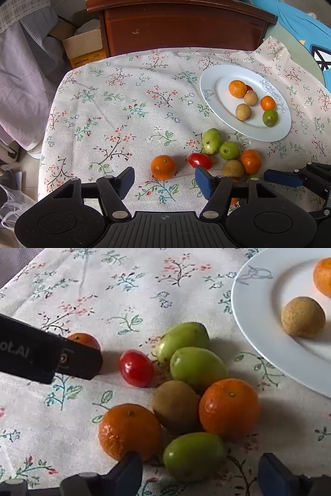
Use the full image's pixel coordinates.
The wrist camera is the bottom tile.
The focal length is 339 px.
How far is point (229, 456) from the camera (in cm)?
17.4
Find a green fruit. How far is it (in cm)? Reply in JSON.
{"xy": [195, 455], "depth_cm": 15.6}
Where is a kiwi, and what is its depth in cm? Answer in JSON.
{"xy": [175, 406], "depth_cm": 17.8}
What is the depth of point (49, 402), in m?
0.216
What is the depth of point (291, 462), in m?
0.169
